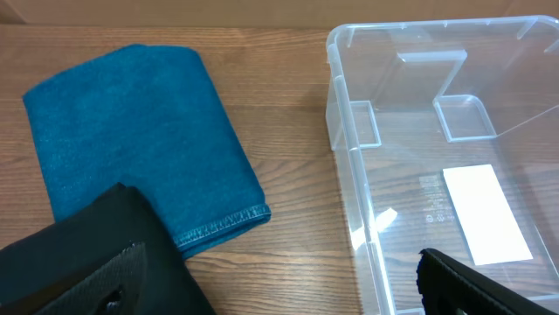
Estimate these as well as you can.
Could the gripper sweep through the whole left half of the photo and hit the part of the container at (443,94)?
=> no
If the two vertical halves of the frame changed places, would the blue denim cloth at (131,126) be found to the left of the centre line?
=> no
